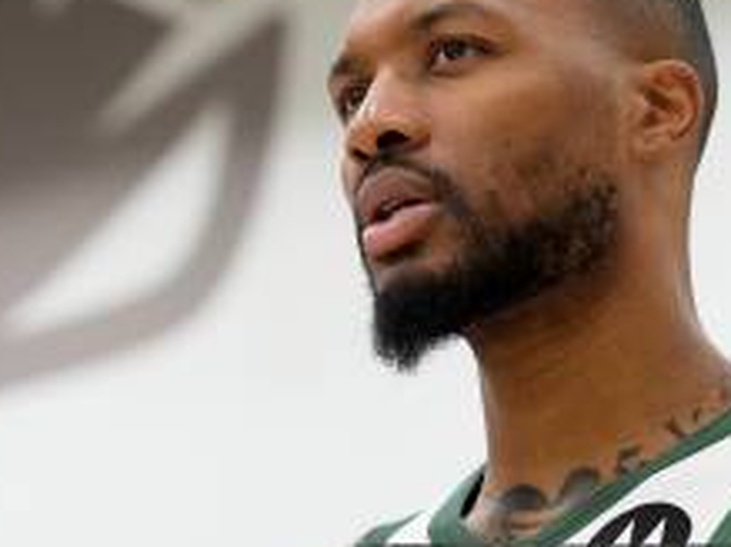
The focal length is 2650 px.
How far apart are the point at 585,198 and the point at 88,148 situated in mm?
4200

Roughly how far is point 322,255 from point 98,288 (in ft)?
1.96

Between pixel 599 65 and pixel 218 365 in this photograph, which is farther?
pixel 218 365

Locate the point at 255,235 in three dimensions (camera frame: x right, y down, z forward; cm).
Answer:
(-24, -8, 575)

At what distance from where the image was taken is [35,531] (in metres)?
5.89

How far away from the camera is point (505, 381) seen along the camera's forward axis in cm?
198

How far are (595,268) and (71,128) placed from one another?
13.9ft

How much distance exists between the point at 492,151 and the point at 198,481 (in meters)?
3.87

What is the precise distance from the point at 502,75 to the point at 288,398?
3.72m

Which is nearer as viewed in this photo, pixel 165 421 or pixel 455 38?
pixel 455 38

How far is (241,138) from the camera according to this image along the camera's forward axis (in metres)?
5.83

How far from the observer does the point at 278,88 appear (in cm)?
581

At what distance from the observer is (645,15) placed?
2034mm

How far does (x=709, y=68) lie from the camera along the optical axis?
2.08 meters

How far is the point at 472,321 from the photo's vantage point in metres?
1.93

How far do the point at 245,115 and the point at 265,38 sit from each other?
17cm

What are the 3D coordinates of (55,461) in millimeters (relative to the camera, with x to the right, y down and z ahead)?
(-697, 423, 5912)

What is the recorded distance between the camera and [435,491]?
5.28 meters

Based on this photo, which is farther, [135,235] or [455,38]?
[135,235]

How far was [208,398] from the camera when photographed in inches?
226

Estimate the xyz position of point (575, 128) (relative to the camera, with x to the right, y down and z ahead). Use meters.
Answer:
(0.15, -0.10, 1.94)
